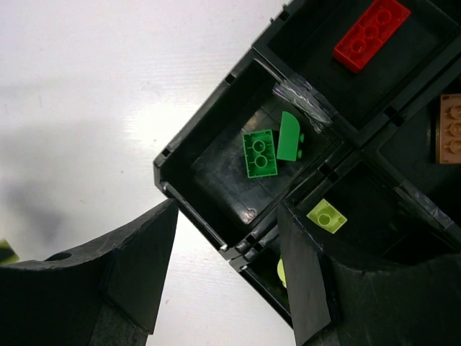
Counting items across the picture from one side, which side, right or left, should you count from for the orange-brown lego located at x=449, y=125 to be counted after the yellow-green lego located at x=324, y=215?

left

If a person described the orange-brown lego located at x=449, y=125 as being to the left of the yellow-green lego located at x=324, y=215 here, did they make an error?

yes

